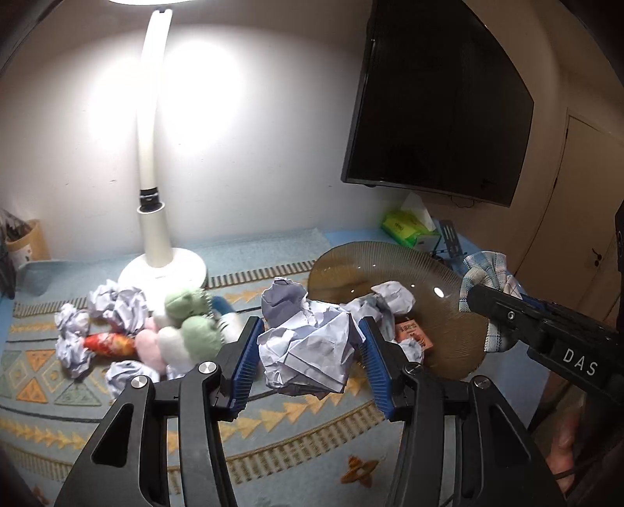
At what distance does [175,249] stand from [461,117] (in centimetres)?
65.8

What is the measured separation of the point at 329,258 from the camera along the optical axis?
347 millimetres

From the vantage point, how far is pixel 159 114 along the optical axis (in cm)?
27.0

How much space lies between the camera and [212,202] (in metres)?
0.402

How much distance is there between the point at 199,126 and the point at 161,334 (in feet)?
1.032

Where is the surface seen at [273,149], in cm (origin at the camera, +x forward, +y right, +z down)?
(39.7, -6.4, -19.9)

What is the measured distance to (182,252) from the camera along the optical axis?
1.248 ft

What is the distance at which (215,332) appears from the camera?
0.668 feet

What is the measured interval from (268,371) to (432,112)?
0.497 m

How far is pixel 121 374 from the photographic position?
0.510 feet

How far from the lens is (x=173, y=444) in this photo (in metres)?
0.154

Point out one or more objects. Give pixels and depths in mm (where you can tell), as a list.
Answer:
- green tissue pack (405, 228): 549 mm
- dark monitor (441, 98): 341 mm
- ribbed brown glass plate (449, 312)
- patterned mat (273, 436): 188 mm
- large crumpled paper ball (308, 350): 85 mm
- orange-red toy (109, 345)

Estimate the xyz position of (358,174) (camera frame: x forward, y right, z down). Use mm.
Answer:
(377, 82, -144)

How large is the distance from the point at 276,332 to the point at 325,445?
7.16 inches

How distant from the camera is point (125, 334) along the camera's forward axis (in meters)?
0.218

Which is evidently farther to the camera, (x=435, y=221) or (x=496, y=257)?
(x=435, y=221)

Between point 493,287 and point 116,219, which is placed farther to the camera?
point 116,219
